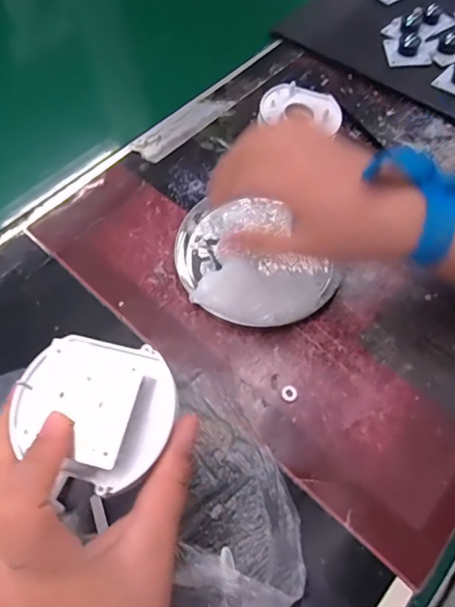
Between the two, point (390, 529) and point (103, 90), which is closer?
point (390, 529)

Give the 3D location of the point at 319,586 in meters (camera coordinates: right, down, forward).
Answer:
(0.051, 0.154, 0.266)

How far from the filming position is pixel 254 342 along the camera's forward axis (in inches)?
12.97

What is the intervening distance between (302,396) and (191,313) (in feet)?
0.323

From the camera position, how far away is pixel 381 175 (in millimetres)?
244

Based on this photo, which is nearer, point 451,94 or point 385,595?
point 385,595

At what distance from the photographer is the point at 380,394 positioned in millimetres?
310

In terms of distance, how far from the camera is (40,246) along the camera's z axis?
37.1 centimetres

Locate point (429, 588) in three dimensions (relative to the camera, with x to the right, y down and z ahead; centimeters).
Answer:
(11.0, 15.4, 26.4)

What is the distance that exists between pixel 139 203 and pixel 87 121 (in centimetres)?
66.8

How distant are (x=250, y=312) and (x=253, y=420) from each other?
0.072 m

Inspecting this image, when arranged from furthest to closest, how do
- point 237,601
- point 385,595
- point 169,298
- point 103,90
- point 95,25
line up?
point 103,90 → point 95,25 → point 169,298 → point 385,595 → point 237,601

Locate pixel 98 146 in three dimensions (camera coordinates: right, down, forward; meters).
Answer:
(-0.286, -0.347, 0.982)

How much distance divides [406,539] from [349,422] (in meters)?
0.069

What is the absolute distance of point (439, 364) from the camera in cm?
31.9

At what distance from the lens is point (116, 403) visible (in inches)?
7.61

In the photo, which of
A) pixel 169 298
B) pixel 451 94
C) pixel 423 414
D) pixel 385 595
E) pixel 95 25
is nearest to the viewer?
pixel 385 595

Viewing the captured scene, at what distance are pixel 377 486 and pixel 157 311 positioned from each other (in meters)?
0.185

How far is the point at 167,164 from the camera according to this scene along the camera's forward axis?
40.7cm

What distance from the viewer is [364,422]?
0.995 feet

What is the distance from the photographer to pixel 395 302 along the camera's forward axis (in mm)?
339

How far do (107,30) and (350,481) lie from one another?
88.9cm

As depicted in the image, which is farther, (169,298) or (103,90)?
(103,90)
